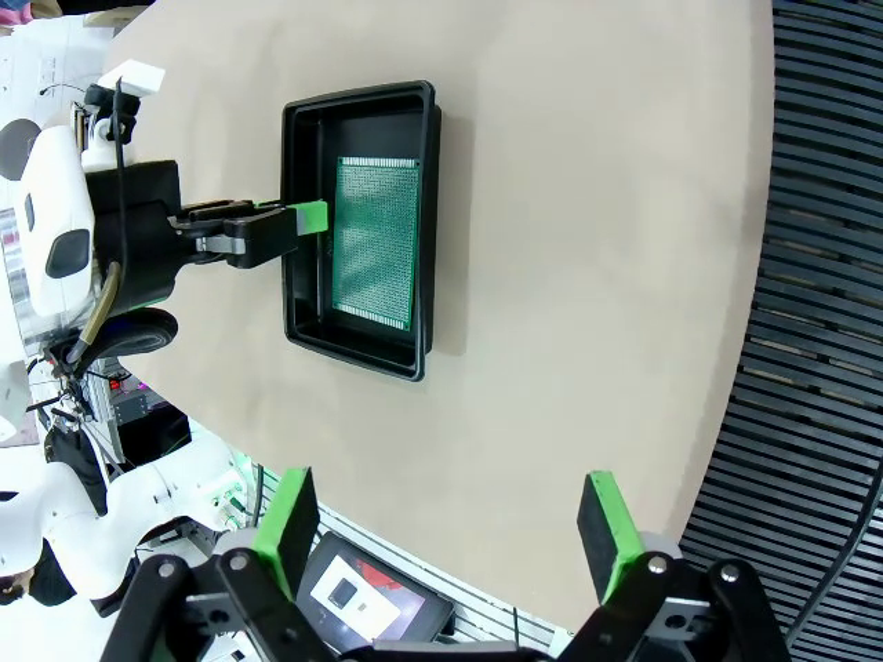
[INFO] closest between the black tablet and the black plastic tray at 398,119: black plastic tray
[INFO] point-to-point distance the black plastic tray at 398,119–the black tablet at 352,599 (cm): 62.0
